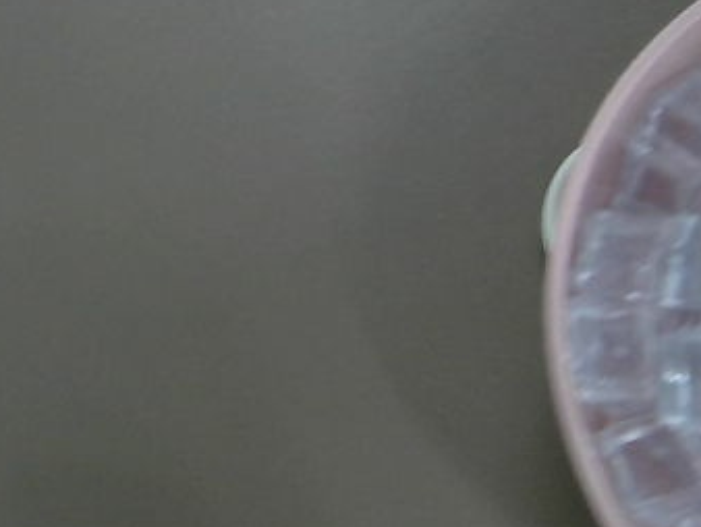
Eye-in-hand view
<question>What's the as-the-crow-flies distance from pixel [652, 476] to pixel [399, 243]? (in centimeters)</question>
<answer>11.1 cm</answer>
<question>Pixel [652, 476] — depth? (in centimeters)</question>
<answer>25.0 cm</answer>
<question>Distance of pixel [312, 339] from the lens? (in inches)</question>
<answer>12.7 in</answer>
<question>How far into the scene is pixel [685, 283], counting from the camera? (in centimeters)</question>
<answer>25.3 cm</answer>
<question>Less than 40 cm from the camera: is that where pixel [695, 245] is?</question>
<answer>yep</answer>
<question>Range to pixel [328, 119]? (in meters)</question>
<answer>0.333 m</answer>
